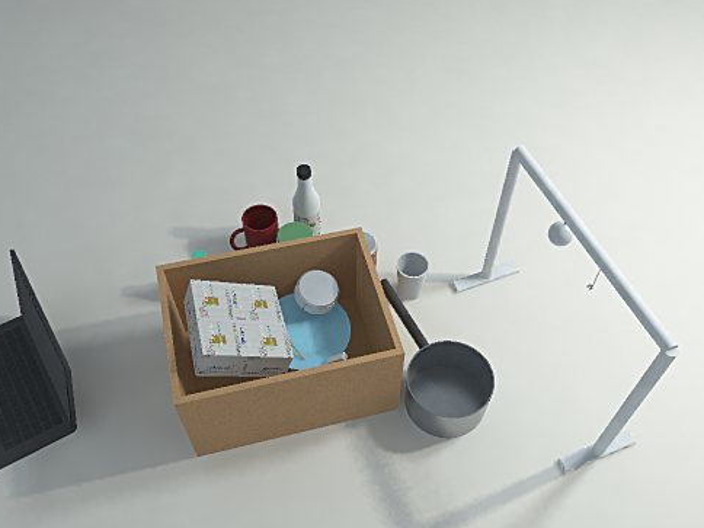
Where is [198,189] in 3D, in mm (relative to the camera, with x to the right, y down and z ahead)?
(-378, -180, 1765)

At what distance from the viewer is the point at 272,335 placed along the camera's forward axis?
1.26 m

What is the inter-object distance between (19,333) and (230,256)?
0.51 metres

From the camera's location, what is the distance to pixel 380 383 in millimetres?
1287

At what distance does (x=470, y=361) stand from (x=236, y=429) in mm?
481

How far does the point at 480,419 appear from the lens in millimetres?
1356

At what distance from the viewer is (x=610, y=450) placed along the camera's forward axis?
1.33 metres

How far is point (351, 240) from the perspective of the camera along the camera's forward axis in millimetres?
1407

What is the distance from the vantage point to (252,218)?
1611 millimetres

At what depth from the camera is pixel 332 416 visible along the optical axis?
134.5 centimetres

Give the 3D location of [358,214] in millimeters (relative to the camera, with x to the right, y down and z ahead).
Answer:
(16, -117, 1717)

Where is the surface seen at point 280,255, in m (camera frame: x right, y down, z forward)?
(-0.141, -0.015, 1.386)

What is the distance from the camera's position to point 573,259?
64.32 inches

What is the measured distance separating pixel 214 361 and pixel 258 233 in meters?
0.42

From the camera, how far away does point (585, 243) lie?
45.35 inches
